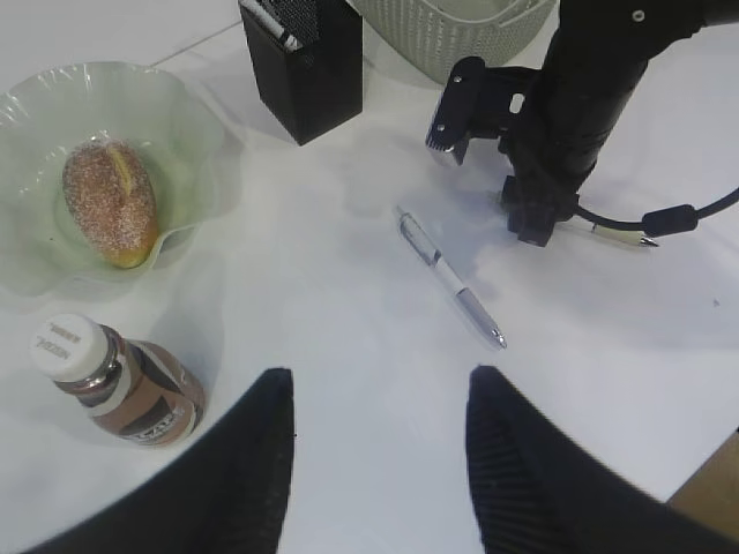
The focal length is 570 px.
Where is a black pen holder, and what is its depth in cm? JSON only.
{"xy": [308, 85], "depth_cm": 47.4}
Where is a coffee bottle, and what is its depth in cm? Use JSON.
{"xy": [129, 383], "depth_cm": 31.2}
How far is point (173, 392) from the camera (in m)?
0.351
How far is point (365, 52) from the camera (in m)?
0.582
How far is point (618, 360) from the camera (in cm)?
44.0
